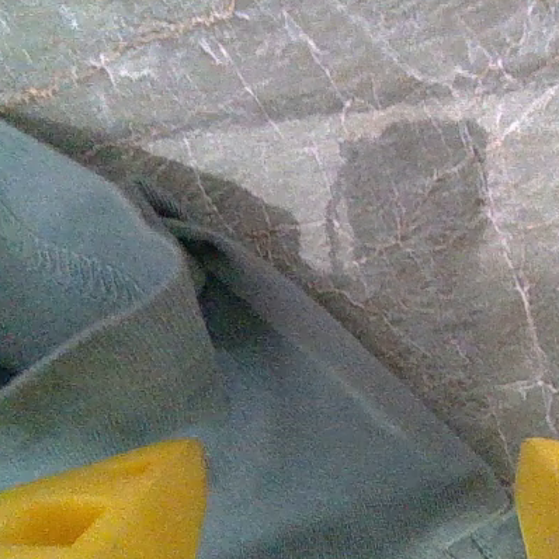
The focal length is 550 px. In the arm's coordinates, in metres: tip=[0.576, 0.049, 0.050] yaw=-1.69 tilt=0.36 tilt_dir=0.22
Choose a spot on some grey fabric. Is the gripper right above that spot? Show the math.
Grey fabric: at (344, 490)
Going straight down, the gripper lands at: (372, 414)
Offset right in the image: about -0.006 m
Offset up in the image: about -0.018 m
Image right, in the arm's axes = (cos(yaw), sin(yaw)) = (cos(-1.69), sin(-1.69)) = (-0.119, -0.993)
Image up, in the arm's axes = (-sin(yaw), cos(yaw)) = (0.993, -0.119)
Move = offset right * image right + offset up * image up = -0.006 * (-0.119, -0.993) + (-0.018) * (0.993, -0.119) = (-0.017, 0.008) m
Goal = tip + move = (0.576, 0.049) + (-0.017, 0.008) = (0.559, 0.057) m
Length of the move = sqrt((-0.017)^2 + 0.008^2) = 0.019 m
Lined up (within 0.02 m)? 0.019 < 0.02, so yes
